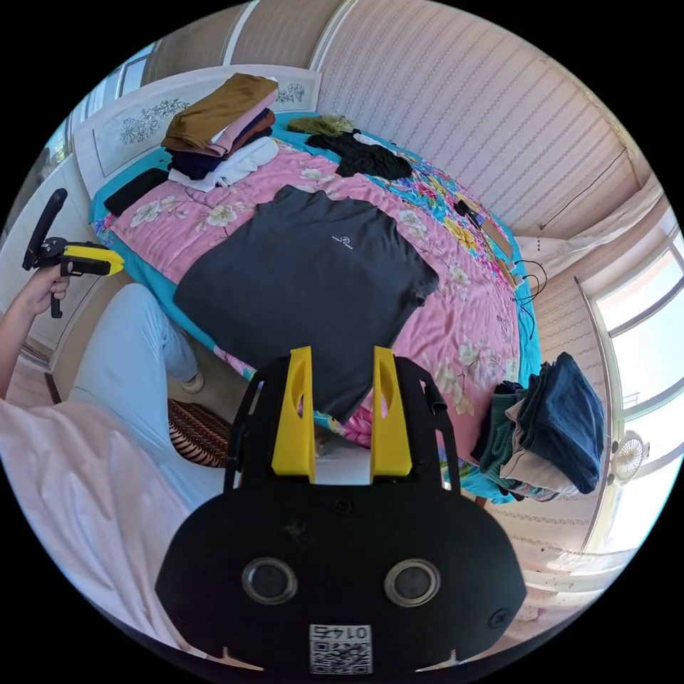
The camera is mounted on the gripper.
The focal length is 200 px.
Question: I need to know: is the spot at (x=469, y=365) nearer the camera than the spot at (x=323, y=295) is? Format: JSON
Answer: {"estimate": false}

Question: I need to know: is the spot at (x=412, y=314) nearer the camera than the spot at (x=486, y=304) is? Format: JSON
Answer: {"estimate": true}

Question: I need to know: is the spot at (x=489, y=241) nearer the camera than the spot at (x=325, y=264) is? Format: JSON
Answer: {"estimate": false}

